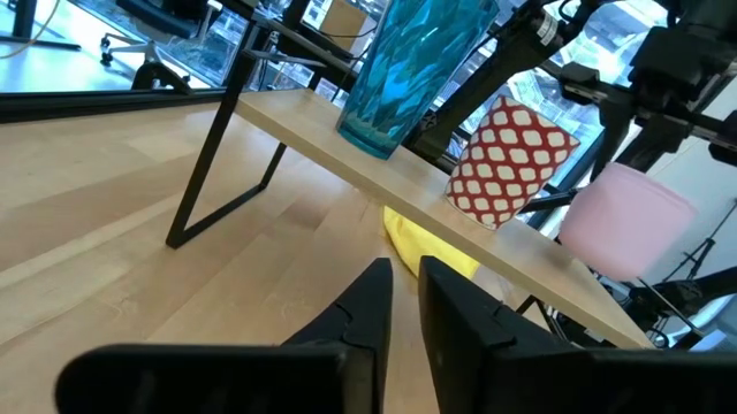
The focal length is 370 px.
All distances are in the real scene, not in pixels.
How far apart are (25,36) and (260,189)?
304.3 cm

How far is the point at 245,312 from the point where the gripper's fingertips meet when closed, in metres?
0.242

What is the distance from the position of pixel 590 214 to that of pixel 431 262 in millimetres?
322

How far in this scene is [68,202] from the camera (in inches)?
12.12

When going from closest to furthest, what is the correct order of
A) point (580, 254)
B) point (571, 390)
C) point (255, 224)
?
point (571, 390) < point (580, 254) < point (255, 224)

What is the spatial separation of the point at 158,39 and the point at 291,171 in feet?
10.017

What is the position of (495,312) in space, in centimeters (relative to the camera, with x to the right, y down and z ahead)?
(2.3, 1.9, 7.0)

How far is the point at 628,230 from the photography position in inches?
13.28

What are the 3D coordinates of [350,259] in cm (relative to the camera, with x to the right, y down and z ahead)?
(-2.7, 6.2, 48.2)

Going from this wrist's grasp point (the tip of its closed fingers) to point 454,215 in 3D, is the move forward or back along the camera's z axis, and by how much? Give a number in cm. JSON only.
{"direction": "forward", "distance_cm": 21.8}

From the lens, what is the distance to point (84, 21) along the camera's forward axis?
2.949 metres

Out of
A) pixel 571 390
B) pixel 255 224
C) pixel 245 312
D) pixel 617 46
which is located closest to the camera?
pixel 571 390

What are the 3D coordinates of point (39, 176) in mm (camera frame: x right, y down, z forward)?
(-285, -30, 316)

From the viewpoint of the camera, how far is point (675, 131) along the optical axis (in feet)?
1.149

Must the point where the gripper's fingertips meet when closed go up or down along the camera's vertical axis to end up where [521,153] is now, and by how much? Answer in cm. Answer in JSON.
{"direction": "up", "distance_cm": 6.9}

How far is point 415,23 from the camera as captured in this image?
0.300m

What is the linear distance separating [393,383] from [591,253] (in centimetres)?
22.5

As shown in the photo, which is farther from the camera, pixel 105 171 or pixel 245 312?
pixel 105 171

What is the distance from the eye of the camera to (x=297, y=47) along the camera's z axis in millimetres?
1131

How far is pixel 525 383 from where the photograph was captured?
0.152ft

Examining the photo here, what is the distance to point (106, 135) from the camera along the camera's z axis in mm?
421

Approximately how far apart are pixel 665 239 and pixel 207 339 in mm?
394

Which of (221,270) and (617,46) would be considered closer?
(221,270)

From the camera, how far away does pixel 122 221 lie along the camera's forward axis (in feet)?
1.062

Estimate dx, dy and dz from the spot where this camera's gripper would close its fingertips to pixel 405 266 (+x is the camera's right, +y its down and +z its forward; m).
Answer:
(0.040, 0.062, 0.440)

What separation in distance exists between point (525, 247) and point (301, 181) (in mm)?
369

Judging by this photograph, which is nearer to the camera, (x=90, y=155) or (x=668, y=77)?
(x=668, y=77)
